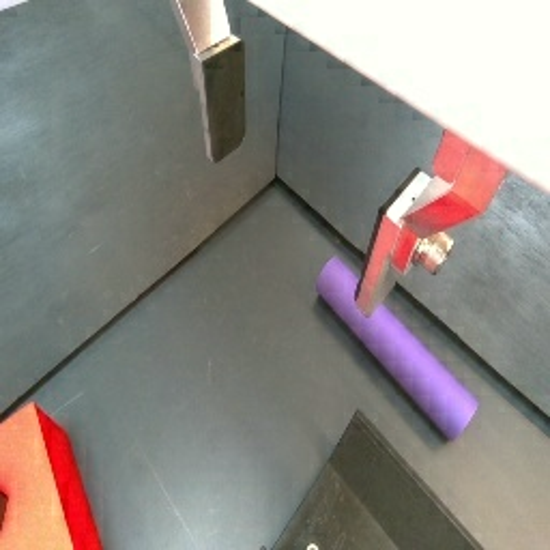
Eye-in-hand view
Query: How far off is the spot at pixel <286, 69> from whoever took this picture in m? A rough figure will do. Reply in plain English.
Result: Around 0.40 m.
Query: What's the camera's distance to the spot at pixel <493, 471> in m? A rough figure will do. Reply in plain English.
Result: Around 0.26 m.
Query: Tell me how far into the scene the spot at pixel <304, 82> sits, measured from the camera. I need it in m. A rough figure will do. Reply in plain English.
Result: 0.39 m or so.
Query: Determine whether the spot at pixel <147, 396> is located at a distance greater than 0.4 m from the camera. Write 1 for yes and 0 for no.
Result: 0
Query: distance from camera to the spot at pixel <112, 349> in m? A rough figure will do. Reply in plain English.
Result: The depth is 0.31 m.
